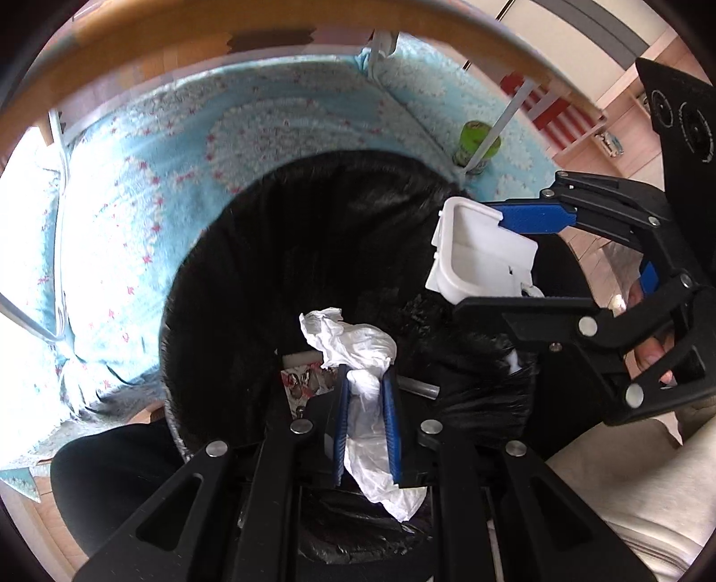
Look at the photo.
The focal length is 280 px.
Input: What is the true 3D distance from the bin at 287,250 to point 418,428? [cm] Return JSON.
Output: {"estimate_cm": 13.3}
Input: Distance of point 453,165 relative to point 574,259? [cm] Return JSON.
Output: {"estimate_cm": 26.9}
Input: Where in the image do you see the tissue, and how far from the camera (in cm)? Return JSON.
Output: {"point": [358, 353], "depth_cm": 11.6}
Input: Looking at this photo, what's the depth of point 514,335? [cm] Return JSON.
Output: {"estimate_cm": 8.3}
